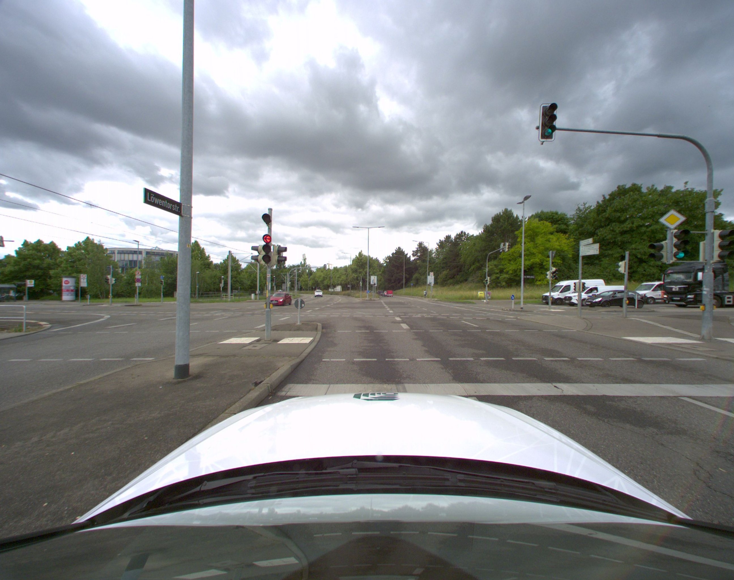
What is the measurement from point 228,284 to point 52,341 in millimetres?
65197

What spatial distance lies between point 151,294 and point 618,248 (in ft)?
250

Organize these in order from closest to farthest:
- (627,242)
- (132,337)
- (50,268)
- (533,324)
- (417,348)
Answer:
(417,348) → (132,337) → (533,324) → (627,242) → (50,268)

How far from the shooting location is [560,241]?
45973mm

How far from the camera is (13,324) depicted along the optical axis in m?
13.2

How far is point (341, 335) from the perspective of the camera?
29.9 feet

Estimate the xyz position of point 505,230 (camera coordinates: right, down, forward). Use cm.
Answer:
(2491, -1063, 5152)

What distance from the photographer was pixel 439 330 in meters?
10.2

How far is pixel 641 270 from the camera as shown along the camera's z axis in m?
40.9

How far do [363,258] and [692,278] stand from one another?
4953cm

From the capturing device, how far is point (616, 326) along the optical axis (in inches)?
418

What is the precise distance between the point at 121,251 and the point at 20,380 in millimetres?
86533

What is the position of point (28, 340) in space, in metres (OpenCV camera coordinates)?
(-11.16, 1.67, 8.93)

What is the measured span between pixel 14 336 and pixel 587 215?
232ft

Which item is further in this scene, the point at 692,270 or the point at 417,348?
the point at 692,270

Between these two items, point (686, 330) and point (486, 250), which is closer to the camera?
point (686, 330)

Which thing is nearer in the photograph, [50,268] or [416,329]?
[416,329]

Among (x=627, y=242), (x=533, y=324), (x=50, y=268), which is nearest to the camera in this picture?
(x=533, y=324)

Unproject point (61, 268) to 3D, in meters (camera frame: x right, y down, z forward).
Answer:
(-62.91, -4.03, 55.69)

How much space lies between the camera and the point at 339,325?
38.0 feet

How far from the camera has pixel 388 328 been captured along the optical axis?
10647mm

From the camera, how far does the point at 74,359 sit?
6266mm

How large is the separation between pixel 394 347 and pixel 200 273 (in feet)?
183
